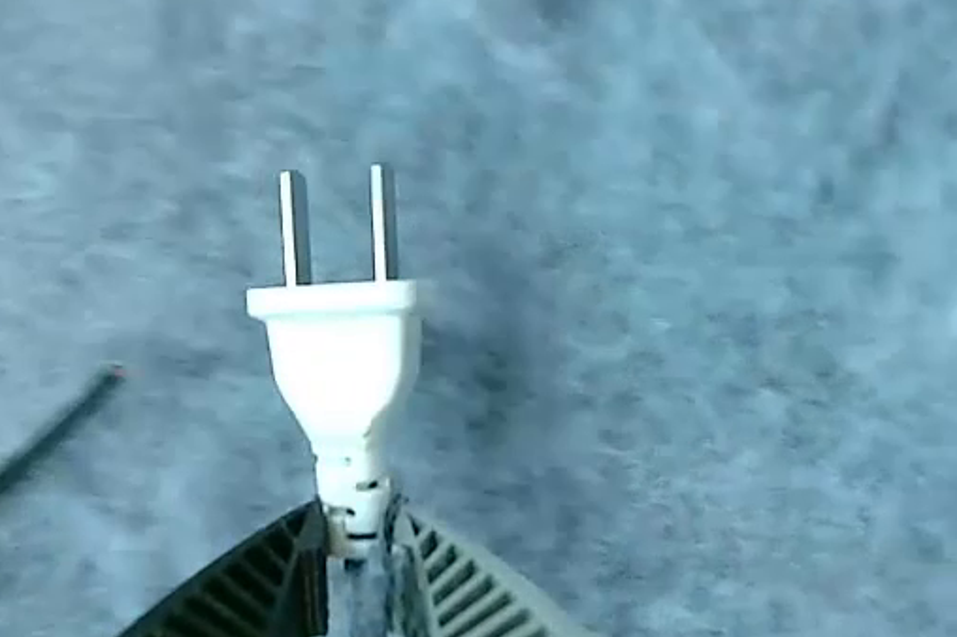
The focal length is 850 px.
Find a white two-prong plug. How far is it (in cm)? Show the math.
Position in the image: (341, 336)
Edges: (273, 368), (419, 356)
Span in the image = sqrt((419 - 273)^2 + (368 - 356)^2) = 146 px
Physical span: about 1.9 cm
Depth = focal length * physical span / span in the image = 850 * 1.9 / 146 = 11.1 cm
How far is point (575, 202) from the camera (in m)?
0.12
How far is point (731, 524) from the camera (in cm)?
13.4
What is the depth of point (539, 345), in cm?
12.9
